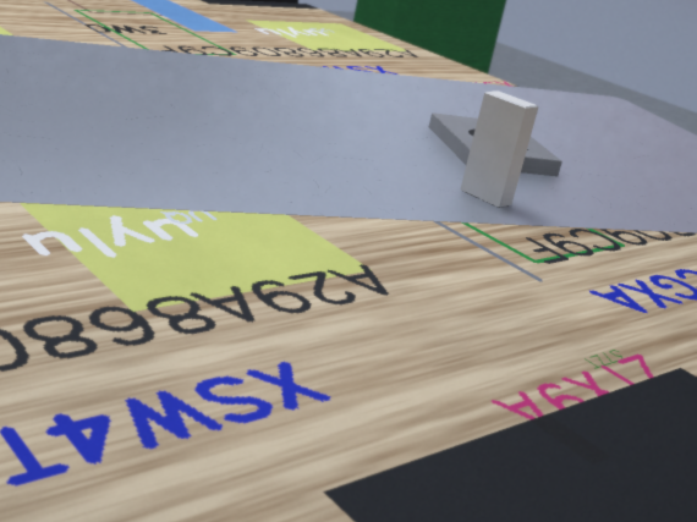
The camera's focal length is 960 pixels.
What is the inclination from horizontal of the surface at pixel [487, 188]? 90°
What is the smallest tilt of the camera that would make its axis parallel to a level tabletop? 23°
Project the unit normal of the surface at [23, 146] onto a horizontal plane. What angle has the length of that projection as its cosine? 90°
